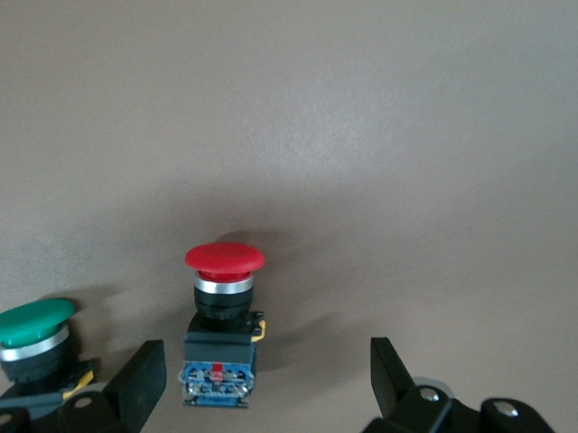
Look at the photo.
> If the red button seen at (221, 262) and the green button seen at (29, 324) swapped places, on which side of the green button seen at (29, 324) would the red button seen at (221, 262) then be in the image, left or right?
left
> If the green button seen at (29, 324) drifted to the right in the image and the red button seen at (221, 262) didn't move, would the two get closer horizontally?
yes
